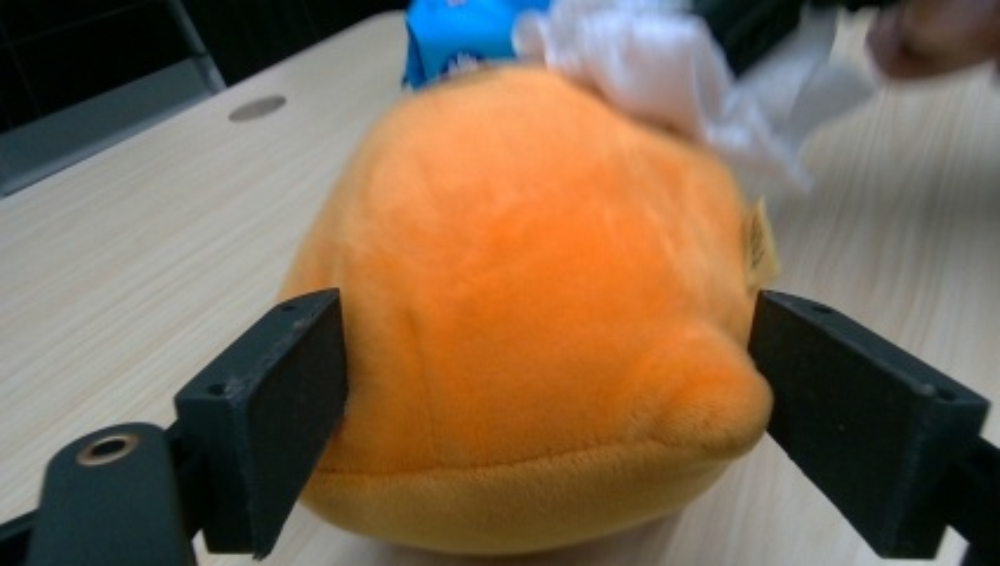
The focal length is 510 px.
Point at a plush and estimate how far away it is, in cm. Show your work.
Position in the image: (527, 239)
Opposite edges: (344, 329), (752, 282)
Size in pixels = √((752 - 344)² + (329 - 282)²) = 411 px
Physical size ≈ 8.2 cm
Depth = focal length · physical size / size in pixels = 510 · 8.2 / 411 = 10.2 cm
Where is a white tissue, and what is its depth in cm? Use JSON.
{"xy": [633, 48], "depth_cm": 12.8}
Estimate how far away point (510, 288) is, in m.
0.10
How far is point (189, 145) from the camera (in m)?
0.40
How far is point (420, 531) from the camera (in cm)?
9.1
